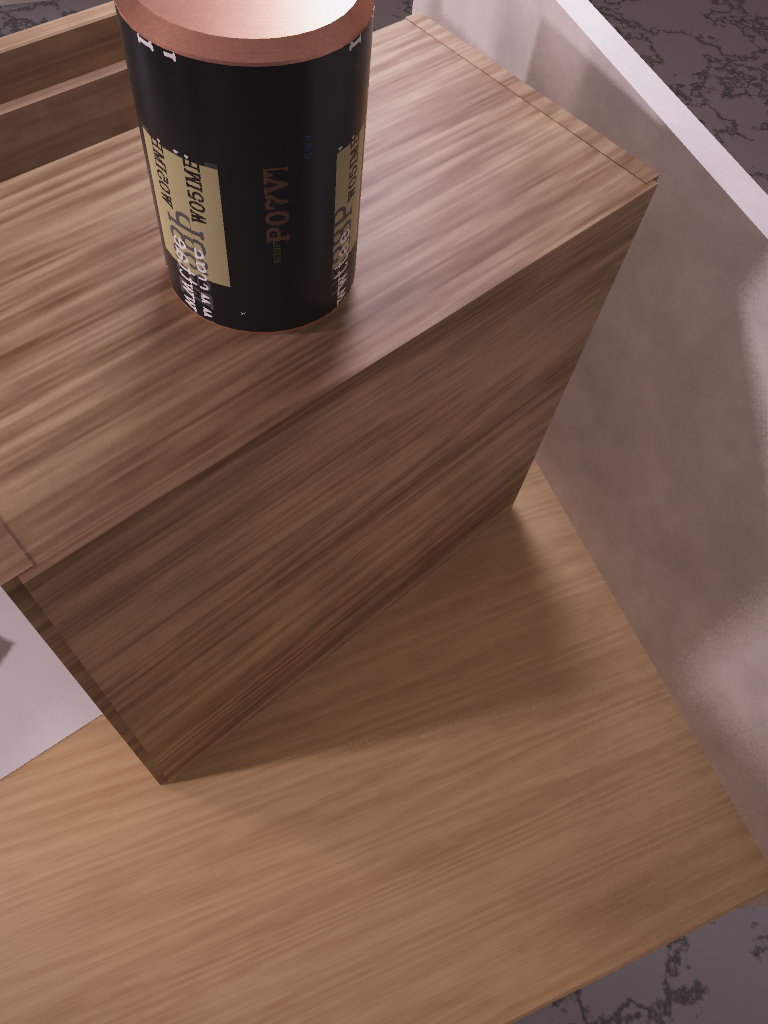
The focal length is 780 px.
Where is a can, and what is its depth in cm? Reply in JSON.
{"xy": [253, 150], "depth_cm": 22.6}
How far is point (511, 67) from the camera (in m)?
0.525
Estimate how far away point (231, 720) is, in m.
0.495
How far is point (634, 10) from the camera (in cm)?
228.2
